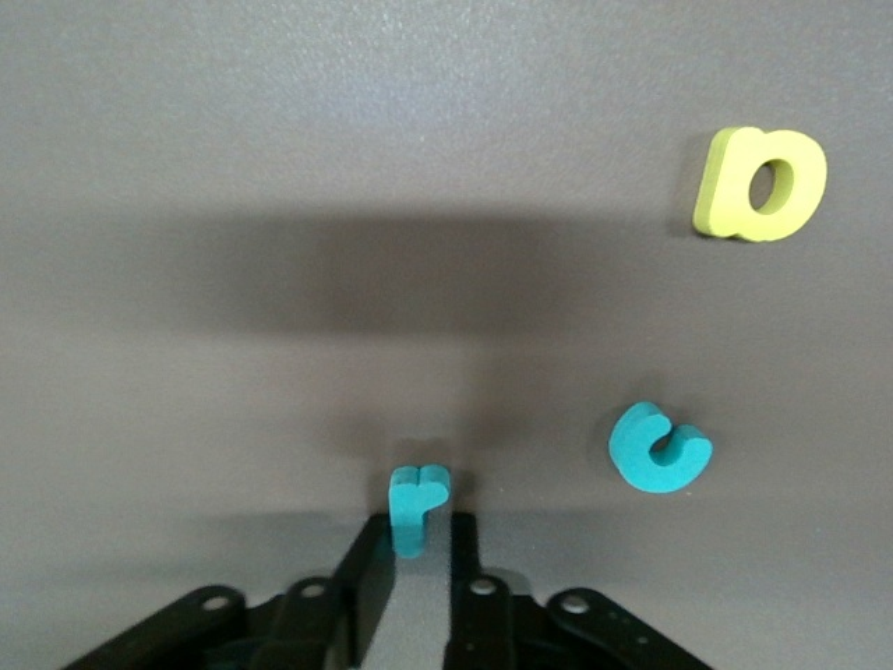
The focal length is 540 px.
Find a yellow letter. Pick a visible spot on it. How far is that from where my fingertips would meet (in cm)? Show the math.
Where the fingertips would meet: pixel (416, 545), depth: about 16.4 cm
Yellow letter: pixel (740, 150), depth: about 11.8 cm
Forward = object depth - fingertip depth = 11.8 - 16.4 = -4.6 cm
Right of the fingertips: about 7.4 cm
Down from the fingertips: about -10.4 cm
Straight-line distance = sqrt(forward^2 + right^2 + down^2) = sqrt((-4.6)^2 + 7.4^2 + (-10.4)^2) = 13.6 cm
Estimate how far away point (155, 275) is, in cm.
12.8
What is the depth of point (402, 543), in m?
0.15
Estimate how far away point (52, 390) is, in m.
0.14
